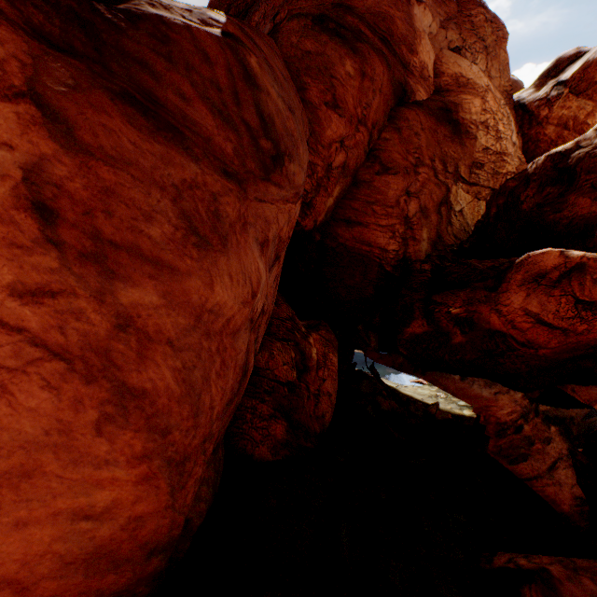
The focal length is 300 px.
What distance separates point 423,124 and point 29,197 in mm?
18331

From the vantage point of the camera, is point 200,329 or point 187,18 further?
point 187,18

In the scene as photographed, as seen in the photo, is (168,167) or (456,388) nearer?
(168,167)

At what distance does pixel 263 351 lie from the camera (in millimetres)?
14359

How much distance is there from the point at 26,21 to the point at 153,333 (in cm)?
770

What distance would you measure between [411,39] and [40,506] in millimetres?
24162

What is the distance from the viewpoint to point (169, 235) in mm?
6797

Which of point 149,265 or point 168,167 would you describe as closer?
point 149,265

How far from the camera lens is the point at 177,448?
695 cm

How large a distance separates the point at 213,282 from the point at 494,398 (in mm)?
14725

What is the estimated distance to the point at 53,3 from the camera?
7.15m

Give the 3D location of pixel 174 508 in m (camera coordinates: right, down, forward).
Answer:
(-3.01, 5.13, 7.28)

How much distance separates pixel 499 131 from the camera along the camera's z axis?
18844mm

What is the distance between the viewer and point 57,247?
588cm

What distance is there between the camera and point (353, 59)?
575 inches

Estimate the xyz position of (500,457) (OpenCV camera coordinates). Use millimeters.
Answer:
(9461, 7451, 13984)

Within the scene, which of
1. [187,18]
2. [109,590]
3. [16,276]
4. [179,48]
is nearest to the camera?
[16,276]

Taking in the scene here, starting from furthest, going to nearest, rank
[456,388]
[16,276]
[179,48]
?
[456,388] → [179,48] → [16,276]

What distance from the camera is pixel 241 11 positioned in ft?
72.0

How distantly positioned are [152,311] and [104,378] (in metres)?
1.64

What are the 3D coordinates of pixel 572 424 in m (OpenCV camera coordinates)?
(16.28, 7.52, 17.75)

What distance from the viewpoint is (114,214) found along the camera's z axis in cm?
626

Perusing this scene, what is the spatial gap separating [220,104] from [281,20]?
10.7 meters
